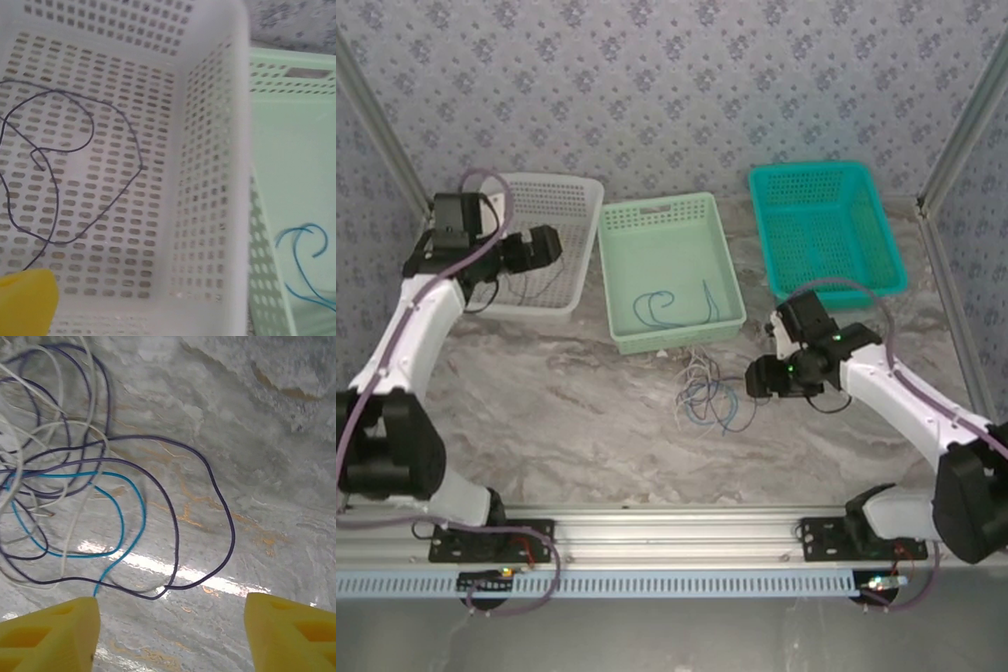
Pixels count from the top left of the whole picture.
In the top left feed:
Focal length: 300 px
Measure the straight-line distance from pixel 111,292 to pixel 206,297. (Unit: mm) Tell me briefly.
The distance of pixel 111,292 from pixel 206,297 is about 96 mm.

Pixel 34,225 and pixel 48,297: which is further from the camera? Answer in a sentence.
Comparing pixel 34,225 with pixel 48,297, the object at greater depth is pixel 34,225.

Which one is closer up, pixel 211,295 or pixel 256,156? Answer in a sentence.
Of pixel 211,295 and pixel 256,156, the camera is closer to pixel 211,295.

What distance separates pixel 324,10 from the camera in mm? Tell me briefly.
Judging by eye, pixel 324,10 is 400 mm from the camera.

